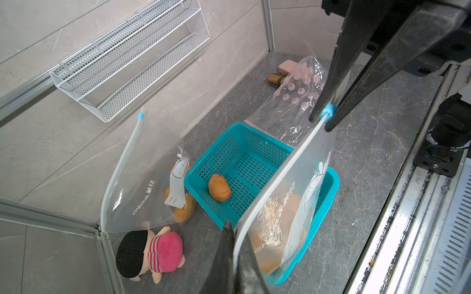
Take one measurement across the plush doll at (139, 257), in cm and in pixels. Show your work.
Physical size ≈ 16.9 cm
Opposite edges: (116, 261), (182, 251)
Size in pixels = √((182 − 116)² + (261 − 251)²) = 67 px
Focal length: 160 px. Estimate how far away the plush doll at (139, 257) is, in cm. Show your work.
Distance from the camera = focal length × physical size / size in pixels = 160 × 16.9 / 67 = 40.4 cm
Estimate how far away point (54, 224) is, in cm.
54.7
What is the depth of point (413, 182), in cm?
40.5
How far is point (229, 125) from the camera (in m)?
0.717
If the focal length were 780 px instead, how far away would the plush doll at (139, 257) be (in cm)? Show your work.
Distance from the camera = focal length × physical size / size in pixels = 780 × 16.9 / 67 = 196.7 cm
